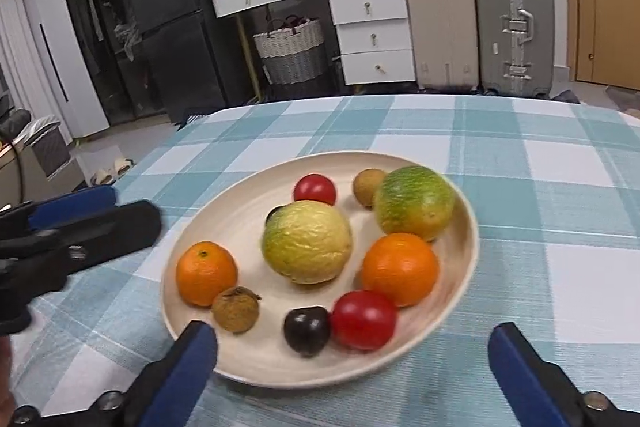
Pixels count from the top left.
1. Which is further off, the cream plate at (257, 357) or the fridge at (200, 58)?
My answer is the fridge.
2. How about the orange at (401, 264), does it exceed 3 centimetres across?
Yes
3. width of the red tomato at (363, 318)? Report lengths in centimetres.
It measures about 3.4 centimetres.
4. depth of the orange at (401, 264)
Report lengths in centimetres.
19.1 centimetres, roughly.
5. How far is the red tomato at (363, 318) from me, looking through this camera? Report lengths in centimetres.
The camera is 17.8 centimetres from the red tomato at (363, 318).
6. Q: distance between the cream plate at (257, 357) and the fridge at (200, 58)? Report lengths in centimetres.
approx 218.8 centimetres
